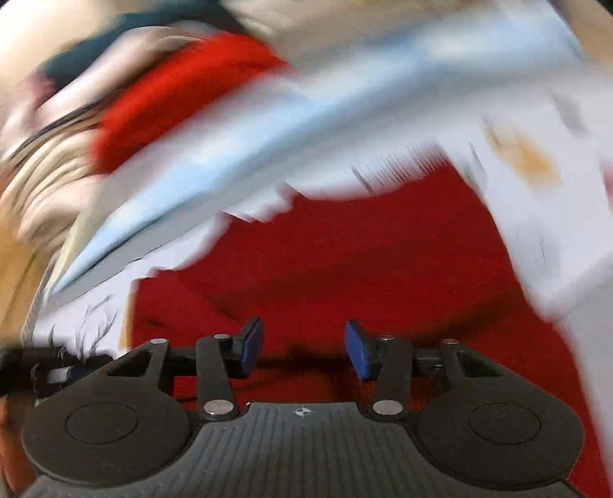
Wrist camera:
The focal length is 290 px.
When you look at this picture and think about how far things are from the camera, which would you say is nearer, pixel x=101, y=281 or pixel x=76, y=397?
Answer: pixel x=76, y=397
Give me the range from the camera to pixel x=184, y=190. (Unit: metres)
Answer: 0.600
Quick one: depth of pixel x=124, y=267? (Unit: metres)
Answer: 0.556
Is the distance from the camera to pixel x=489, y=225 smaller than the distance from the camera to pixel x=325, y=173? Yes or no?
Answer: yes
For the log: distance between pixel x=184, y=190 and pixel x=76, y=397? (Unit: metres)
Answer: 0.623
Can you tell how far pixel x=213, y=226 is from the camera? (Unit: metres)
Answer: 0.476
